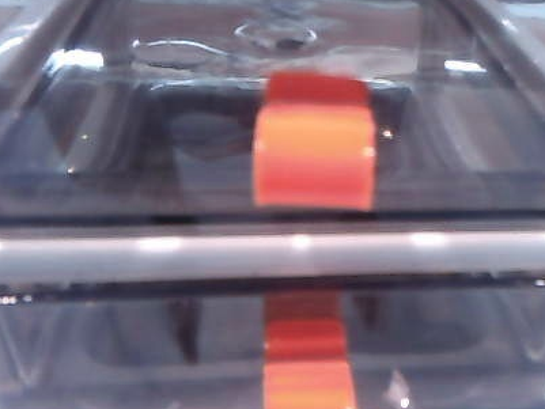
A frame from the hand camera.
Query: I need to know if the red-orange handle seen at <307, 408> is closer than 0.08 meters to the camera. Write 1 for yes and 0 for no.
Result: 0
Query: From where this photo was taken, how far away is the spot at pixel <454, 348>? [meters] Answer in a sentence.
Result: The spot at pixel <454, 348> appears at a camera distance of 0.132 meters.
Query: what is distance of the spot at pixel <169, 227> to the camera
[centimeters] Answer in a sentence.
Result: The spot at pixel <169, 227> is at a depth of 11.3 centimeters.
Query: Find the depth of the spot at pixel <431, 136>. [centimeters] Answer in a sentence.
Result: The distance between the lens and the spot at pixel <431, 136> is 10.9 centimeters.
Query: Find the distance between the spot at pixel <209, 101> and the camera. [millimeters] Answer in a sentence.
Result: The spot at pixel <209, 101> sits 108 millimeters from the camera.
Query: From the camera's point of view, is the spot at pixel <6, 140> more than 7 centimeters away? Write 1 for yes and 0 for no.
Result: 1
